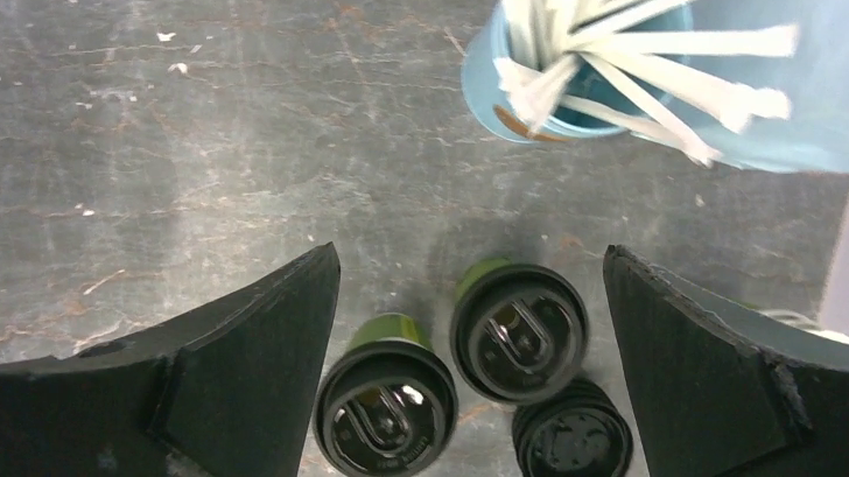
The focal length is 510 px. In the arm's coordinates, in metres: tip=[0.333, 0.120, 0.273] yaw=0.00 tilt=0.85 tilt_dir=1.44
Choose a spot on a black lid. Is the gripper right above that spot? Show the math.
Black lid: at (572, 439)
Spot straight below the gripper: (425, 205)
Offset right in the picture ~ 0.113 m
Offset up in the picture ~ -0.186 m
Picture right, in the arm's axes = (cos(yaw), sin(yaw)) = (cos(0.00), sin(0.00)) = (1.000, 0.000)
Picture up, in the arm's axes = (-sin(yaw), cos(yaw)) = (0.000, 1.000)
Move = offset right * picture right + offset up * picture up = 0.113 * (1.000, 0.000) + (-0.186) * (0.000, 1.000) = (0.113, -0.186) m
New position = tip + move = (0.333, 0.120) + (0.113, -0.186) = (0.446, -0.066) m
Length of the move = sqrt(0.113**2 + (-0.186)**2) = 0.218 m
Lined up (within 0.02 m)? 0.218 >= 0.02, so no
